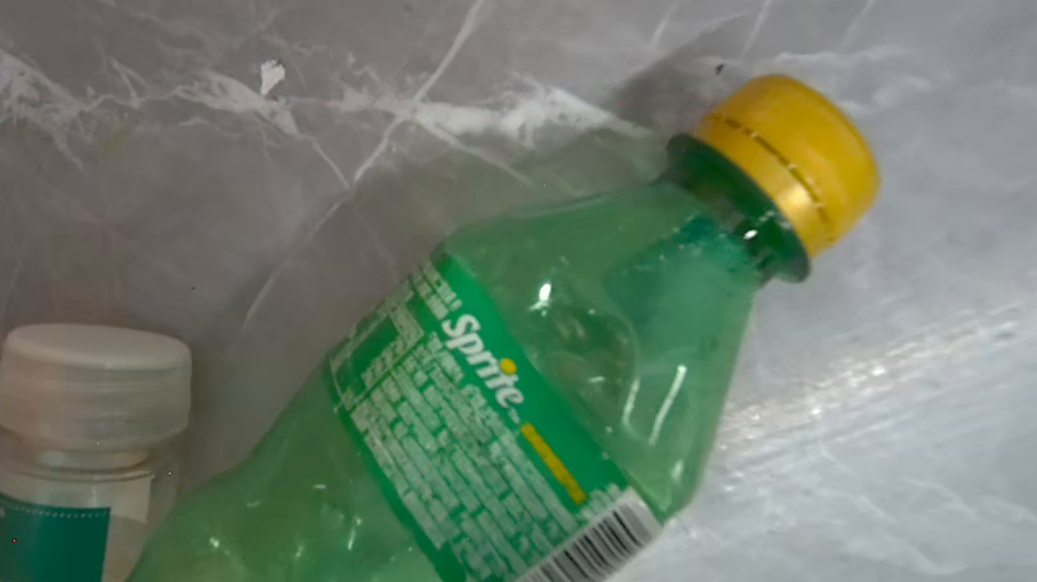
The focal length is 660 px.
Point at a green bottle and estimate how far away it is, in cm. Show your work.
Location: (486, 450)
Endpoints: (361, 321), (607, 575)
Span in the image = √((607 − 361)² + (575 − 321)²) = 354 px
Physical span ≈ 5.6 cm
Distance from the camera = focal length × physical span ÷ span in the image = 660 × 5.6 ÷ 354 = 10.4 cm
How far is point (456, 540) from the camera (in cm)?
10.3
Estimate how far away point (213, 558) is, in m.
0.118
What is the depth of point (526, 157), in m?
0.145
